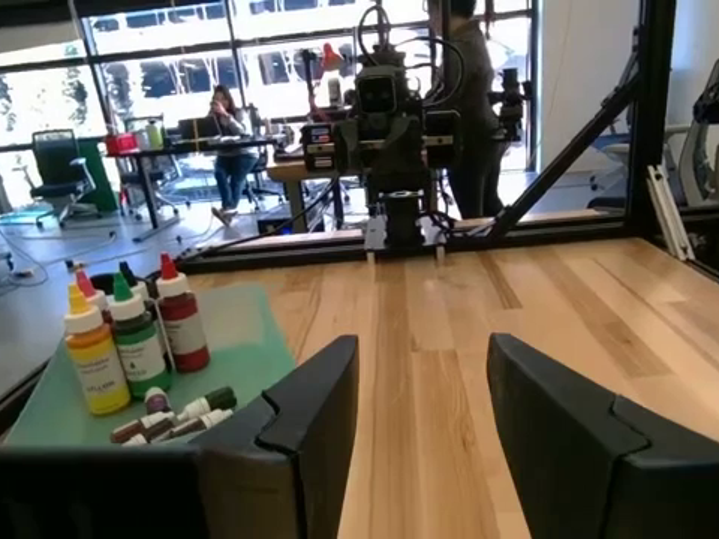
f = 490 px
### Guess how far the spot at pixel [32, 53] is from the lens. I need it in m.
4.107m

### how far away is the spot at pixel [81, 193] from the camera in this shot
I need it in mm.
4388mm

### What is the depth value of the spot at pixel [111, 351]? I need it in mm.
416mm

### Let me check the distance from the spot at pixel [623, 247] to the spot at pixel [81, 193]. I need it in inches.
185.2in

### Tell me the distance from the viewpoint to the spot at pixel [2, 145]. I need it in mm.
4274mm

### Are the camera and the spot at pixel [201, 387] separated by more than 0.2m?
yes

